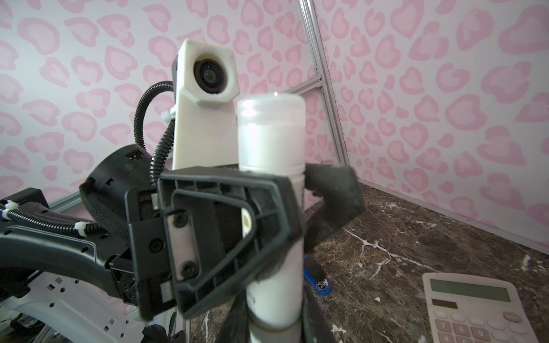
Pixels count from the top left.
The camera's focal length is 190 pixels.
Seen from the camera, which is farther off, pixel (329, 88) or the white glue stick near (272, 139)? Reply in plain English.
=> Pixel (329, 88) is farther.
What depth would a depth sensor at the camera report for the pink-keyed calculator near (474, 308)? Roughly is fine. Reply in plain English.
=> Roughly 312 millimeters.
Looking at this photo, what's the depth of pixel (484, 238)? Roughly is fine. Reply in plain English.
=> Somewhere near 420 millimeters.
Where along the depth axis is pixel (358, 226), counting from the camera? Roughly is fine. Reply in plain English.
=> It's 577 millimeters away.
